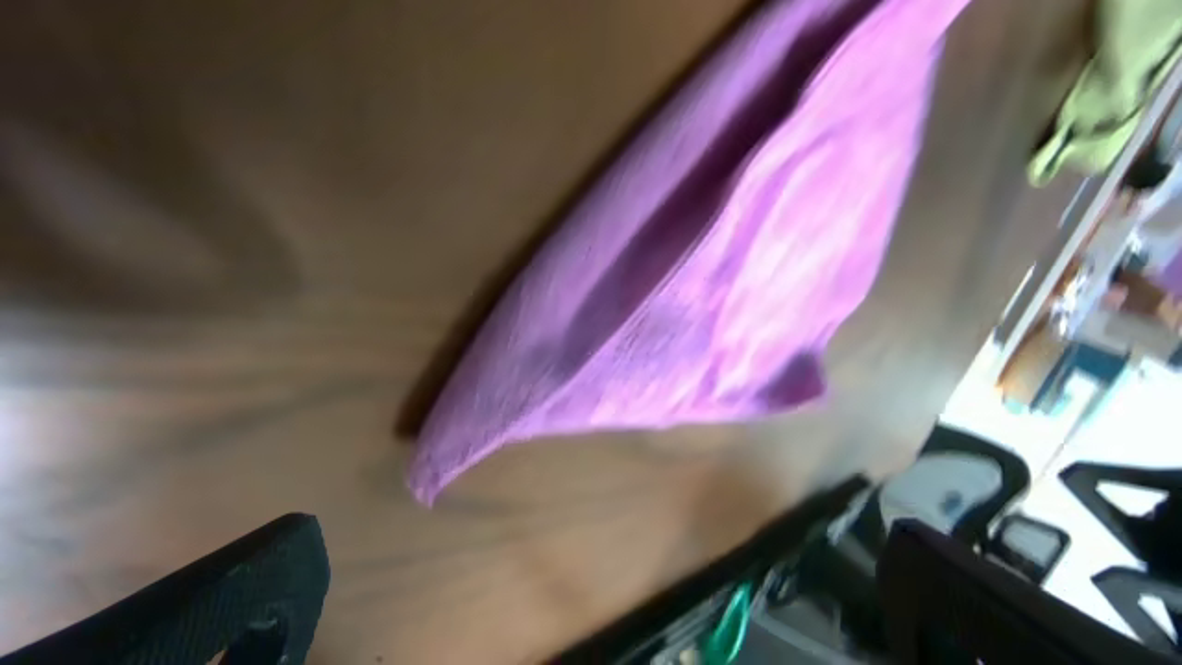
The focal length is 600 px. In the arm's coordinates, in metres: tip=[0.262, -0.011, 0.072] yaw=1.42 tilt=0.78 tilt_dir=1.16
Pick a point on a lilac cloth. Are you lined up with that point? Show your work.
Lilac cloth: pixel (675, 307)
Where the gripper would land if it went straight down: (345, 315)
Error right in the picture ≈ 0.114 m
Error up in the picture ≈ -0.043 m
Picture right, in the arm's axes = (cos(yaw), sin(yaw)) = (cos(1.42), sin(1.42)) = (0.150, 0.989)
Picture up, in the arm's axes = (-sin(yaw), cos(yaw)) = (-0.989, 0.150)
Move = error right × picture right + error up × picture up = 0.114 × (0.150, 0.989) + (-0.043) × (-0.989, 0.150) = (0.060, 0.106) m
New position = tip + move = (0.262, -0.011) + (0.060, 0.106) = (0.322, 0.095) m
Distance to move = √(0.060² + 0.106²) = 0.122 m
Lined up (within 0.02 m)? 0.122 ≥ 0.02, so no
